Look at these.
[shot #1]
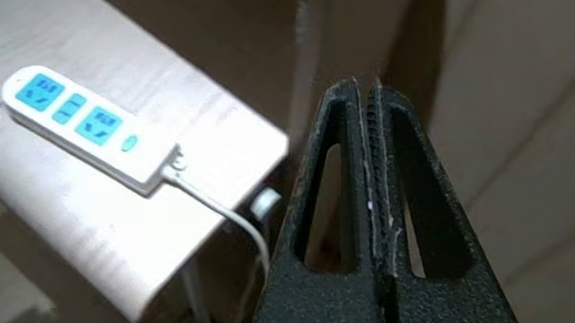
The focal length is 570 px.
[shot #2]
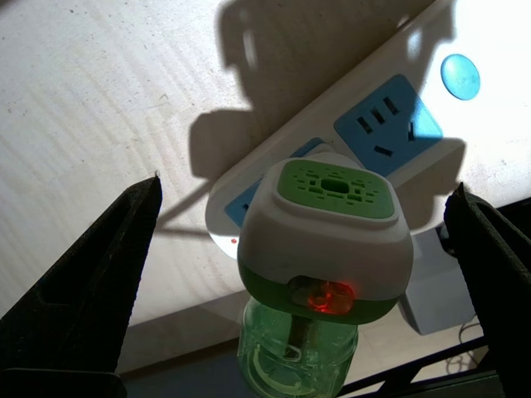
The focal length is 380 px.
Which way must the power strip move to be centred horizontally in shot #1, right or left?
right
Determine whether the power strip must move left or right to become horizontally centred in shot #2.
left
